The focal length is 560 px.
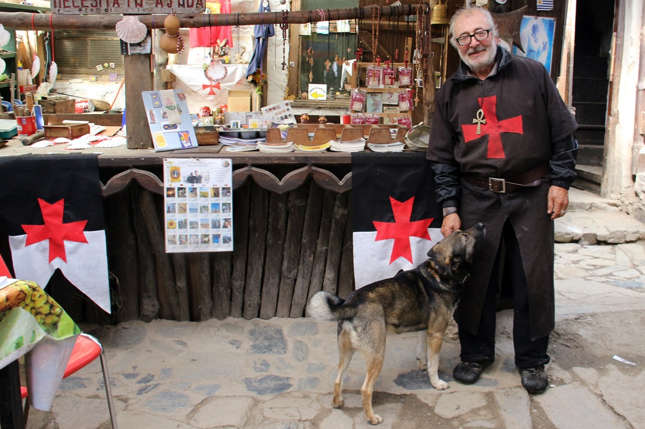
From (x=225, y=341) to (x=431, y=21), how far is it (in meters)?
3.51

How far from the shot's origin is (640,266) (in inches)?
235

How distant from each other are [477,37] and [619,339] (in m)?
2.42

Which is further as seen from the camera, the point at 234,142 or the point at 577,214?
the point at 577,214

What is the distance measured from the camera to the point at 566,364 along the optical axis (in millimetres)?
3747

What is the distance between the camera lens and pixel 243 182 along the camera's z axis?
3916 millimetres

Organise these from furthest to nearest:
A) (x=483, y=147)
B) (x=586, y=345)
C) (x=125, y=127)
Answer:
(x=125, y=127), (x=586, y=345), (x=483, y=147)

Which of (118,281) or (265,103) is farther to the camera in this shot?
(265,103)

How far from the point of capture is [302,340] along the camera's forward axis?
424 cm

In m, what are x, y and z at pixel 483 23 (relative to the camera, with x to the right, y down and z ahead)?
(0.92, -1.10, 3.16)

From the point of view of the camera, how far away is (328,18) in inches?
174

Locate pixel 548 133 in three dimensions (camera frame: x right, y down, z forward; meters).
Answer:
(1.33, -0.48, 3.26)

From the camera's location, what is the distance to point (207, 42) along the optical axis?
387 inches

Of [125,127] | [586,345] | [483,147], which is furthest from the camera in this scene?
[125,127]

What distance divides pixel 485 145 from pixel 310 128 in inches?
65.4

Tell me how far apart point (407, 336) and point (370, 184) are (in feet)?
4.14

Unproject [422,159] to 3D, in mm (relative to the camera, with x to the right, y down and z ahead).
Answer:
(692, -379, 3869)

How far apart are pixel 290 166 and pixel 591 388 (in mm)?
2483

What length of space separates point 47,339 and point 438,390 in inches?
91.2

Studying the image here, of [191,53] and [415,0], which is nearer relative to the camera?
[415,0]

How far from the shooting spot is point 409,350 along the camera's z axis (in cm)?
408

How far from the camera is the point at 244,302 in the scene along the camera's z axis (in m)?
4.52

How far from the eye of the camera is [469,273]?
350cm
